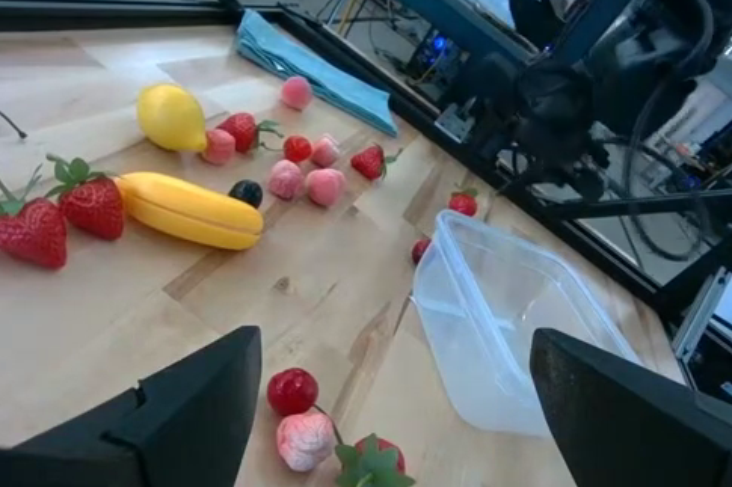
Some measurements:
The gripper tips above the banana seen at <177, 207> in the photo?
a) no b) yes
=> a
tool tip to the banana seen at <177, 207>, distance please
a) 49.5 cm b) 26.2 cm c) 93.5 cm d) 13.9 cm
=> b
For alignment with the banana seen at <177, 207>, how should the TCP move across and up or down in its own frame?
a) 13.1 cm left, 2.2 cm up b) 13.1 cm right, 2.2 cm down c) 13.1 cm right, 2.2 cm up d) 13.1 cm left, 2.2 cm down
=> d
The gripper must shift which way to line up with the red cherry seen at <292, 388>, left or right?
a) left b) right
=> a
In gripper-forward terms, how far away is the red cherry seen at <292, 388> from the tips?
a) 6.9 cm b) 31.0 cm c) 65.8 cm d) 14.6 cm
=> d
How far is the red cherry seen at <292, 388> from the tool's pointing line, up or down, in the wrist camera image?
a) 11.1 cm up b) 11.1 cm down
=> b
